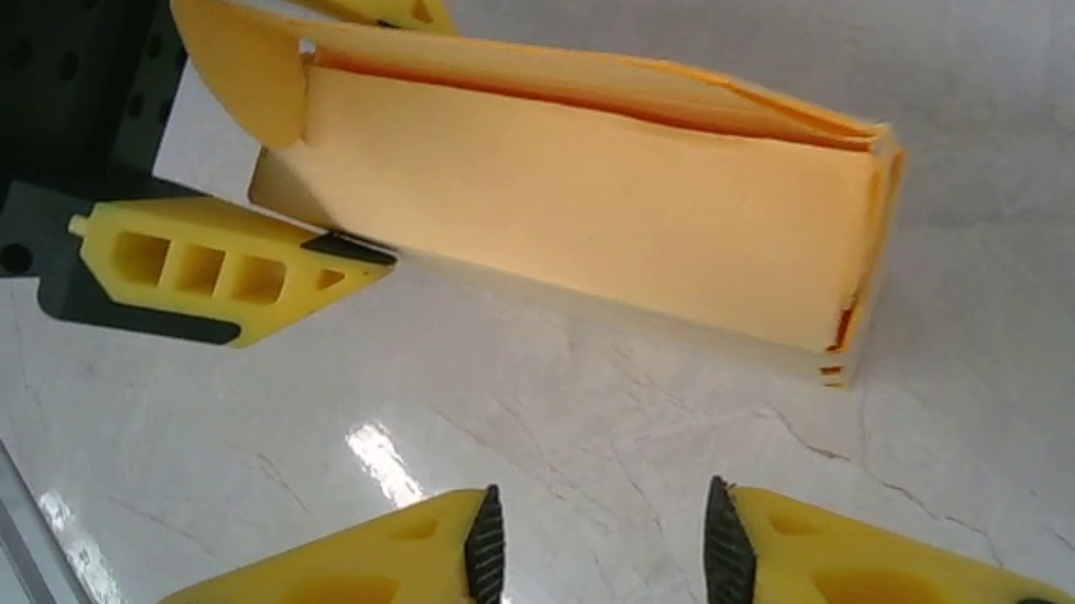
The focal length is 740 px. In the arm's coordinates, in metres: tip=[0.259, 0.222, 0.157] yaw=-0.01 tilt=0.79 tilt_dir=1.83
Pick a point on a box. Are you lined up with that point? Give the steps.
Box: pixel (601, 199)
Spot straight below the gripper: (728, 496)
Offset right in the picture ≈ -0.010 m
Offset up in the picture ≈ 0.059 m
Picture right, in the arm's axes = (cos(yaw), sin(yaw)) = (cos(-0.01), sin(-0.01)) = (1.000, -0.010)
Picture up, in the arm's axes = (-sin(yaw), cos(yaw)) = (0.010, 1.000)
Move = offset right · picture right + offset up · picture up = -0.010 · (1.000, -0.010) + 0.059 · (0.010, 1.000) = (-0.009, 0.059) m
New position = tip + move = (0.259, 0.222) + (-0.009, 0.059) = (0.250, 0.281) m
Length of the move = √((-0.009)² + 0.059²) = 0.060 m
Lined up (within 0.02 m)? 0.060 ≥ 0.02, so no
